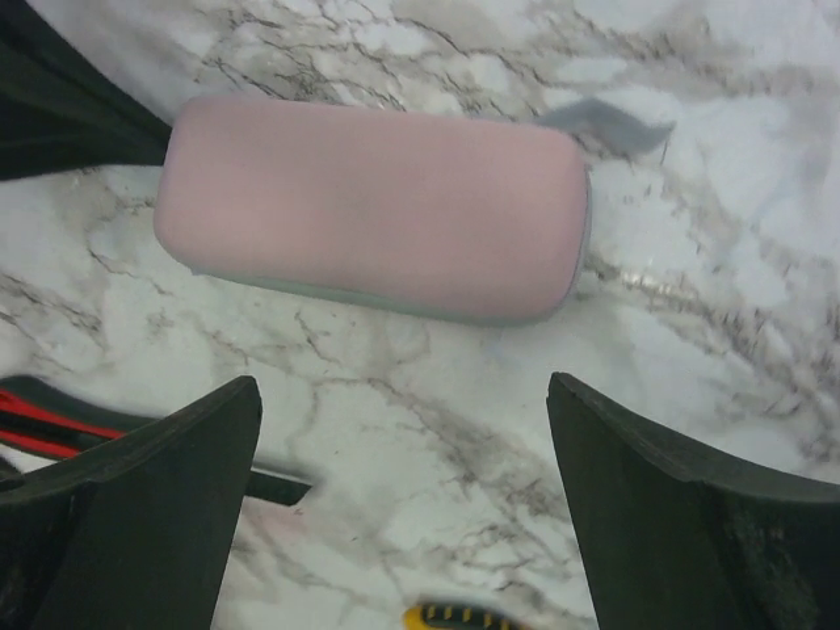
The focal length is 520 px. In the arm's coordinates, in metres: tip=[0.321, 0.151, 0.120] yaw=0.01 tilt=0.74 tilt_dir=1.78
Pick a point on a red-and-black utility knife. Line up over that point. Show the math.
Red-and-black utility knife: at (45, 423)
Spot straight below the gripper: (449, 325)
Offset right in the image ≈ -0.227 m
Offset up in the image ≈ -0.057 m
Image right, in the arm's axes = (cos(yaw), sin(yaw)) = (cos(0.01), sin(0.01)) = (1.000, 0.010)
Image up, in the arm's axes = (-sin(yaw), cos(yaw)) = (-0.010, 1.000)
Move = offset right · image right + offset up · image up = -0.227 · (1.000, 0.010) + (-0.057) · (-0.010, 1.000) = (-0.226, -0.059) m
Goal = tip + move = (0.321, 0.151) + (-0.226, -0.059) = (0.095, 0.092) m
Distance to move = √((-0.226)² + (-0.059)²) = 0.234 m
Lined up to begin with (within 0.02 m)? 0.234 ≥ 0.02, so no
